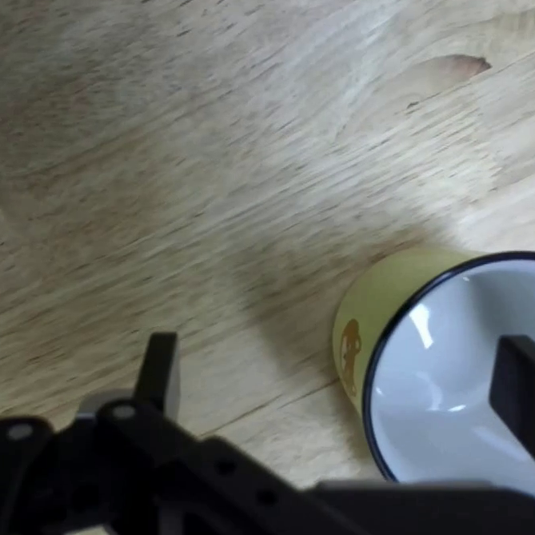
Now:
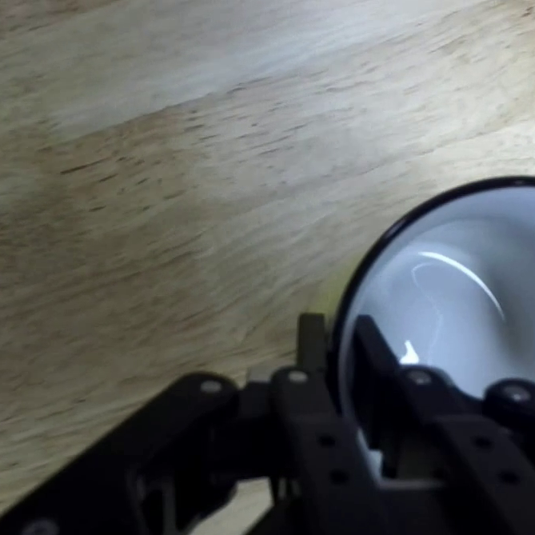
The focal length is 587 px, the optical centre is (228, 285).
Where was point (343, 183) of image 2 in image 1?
out of view
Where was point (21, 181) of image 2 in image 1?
[105, 15]
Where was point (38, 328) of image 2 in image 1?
[147, 155]
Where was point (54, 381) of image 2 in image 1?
[170, 201]
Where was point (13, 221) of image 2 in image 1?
[105, 55]
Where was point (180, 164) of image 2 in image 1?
out of view
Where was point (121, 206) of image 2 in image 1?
[206, 27]
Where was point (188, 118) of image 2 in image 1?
out of view
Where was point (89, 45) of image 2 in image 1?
out of view
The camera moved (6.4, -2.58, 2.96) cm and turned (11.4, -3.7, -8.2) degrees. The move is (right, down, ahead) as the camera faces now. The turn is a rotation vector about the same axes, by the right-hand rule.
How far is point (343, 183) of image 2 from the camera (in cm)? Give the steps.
Same point in image 1: out of view, so can't triangulate
Depth by eye ≈ 23.7 cm
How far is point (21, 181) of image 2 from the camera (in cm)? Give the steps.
Same point in image 1: (105, 15)
Lens distortion: small
Without the rotation = (105, 15) rotated by (-11.4, 3.7, 8.2) degrees = (180, 137)
Shift in x = 180 - 21 = 159 px
Pixels from centre = 180 - 228 = -48 px
Depth = (focal length * move right - pixels from centre * move ahead) / shift = (587 * 6.4 - (-48) * 2.96) / 159 = (3756.8 - (-142.08)) / 159 = 3898.88 / 159 = 24.5 cm
